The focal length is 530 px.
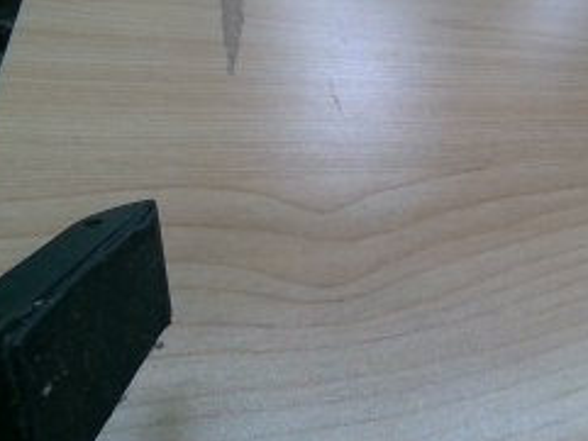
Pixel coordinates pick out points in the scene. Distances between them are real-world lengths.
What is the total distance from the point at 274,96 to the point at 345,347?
9.5 centimetres

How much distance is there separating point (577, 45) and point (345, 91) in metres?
0.125

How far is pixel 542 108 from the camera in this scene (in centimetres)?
19.4

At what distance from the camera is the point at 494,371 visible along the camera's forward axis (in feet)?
0.403

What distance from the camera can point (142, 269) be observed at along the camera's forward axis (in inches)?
3.53

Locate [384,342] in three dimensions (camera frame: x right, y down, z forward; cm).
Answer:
(2.2, 2.9, 12.6)

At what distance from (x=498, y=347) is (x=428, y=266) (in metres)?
0.028

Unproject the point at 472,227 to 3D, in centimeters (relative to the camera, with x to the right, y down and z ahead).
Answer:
(5.3, 0.2, 15.2)

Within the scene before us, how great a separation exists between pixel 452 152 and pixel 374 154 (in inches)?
1.09

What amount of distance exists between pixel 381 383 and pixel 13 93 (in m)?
0.139

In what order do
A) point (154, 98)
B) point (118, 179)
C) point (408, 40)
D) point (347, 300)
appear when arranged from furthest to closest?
point (408, 40) > point (154, 98) > point (118, 179) > point (347, 300)

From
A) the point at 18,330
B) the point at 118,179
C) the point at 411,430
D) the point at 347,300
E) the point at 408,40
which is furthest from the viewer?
the point at 408,40

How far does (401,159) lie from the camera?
0.552ft

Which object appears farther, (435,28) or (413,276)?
(435,28)

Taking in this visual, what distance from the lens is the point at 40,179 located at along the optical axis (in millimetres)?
153

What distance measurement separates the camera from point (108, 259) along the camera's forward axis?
7.9 centimetres

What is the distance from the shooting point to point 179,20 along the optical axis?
207 millimetres

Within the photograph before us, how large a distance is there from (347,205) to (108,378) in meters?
0.088

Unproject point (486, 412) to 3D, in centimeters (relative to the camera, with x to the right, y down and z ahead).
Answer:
(4.4, 4.4, 11.6)

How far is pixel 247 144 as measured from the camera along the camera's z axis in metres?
0.167

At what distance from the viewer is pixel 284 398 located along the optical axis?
4.61 inches

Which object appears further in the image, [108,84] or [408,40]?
[408,40]

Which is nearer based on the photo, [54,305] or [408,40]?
[54,305]
